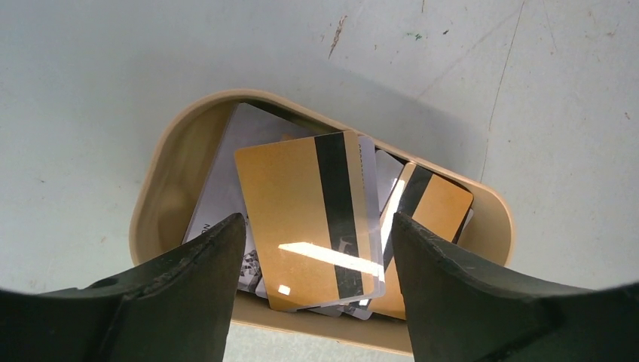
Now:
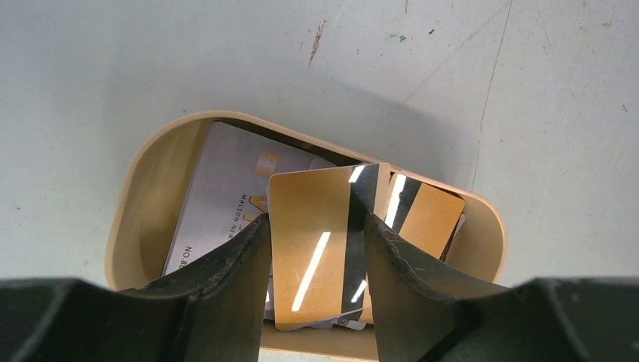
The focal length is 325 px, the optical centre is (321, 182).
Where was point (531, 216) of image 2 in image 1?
[536, 216]
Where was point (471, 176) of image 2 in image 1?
[479, 174]
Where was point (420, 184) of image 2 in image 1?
[431, 175]
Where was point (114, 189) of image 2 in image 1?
[135, 168]
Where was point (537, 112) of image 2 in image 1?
[544, 115]
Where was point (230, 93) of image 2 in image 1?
[252, 80]
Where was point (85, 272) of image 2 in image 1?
[101, 249]
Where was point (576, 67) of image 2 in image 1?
[582, 73]
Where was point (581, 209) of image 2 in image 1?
[584, 212]
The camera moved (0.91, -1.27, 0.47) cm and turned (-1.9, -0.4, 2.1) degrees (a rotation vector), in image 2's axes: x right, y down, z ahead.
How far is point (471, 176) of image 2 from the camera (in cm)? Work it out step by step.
Match in image 1: (479, 174)
Lens distortion: small
Corrected for the turn = (479, 174) rotated by (1.9, 0.4, -2.1) degrees = (481, 157)
Disparity in y = 157 - 176 = -19 px
Pixels from centre = 157 - 182 = -25 px
Depth = (focal length · move down - pixels from centre · move ahead) / disparity = (325 · (-1.27) - (-25) · 0.47) / (-19) = (-412.75 - (-11.75)) / (-19) = -401 / (-19) = 21.1 cm
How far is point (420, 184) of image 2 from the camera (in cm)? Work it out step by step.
Match in image 1: (431, 175)
Lens distortion: small
Corrected for the turn = (431, 175) rotated by (1.9, 0.4, -2.1) degrees = (433, 160)
Disparity in y = 160 - 184 = -24 px
Pixels from centre = 160 - 182 = -22 px
Depth = (focal length · move down - pixels from centre · move ahead) / disparity = (325 · (-1.27) - (-22) · 0.47) / (-24) = (-412.75 - (-10.34)) / (-24) = -402.41 / (-24) = 16.8 cm
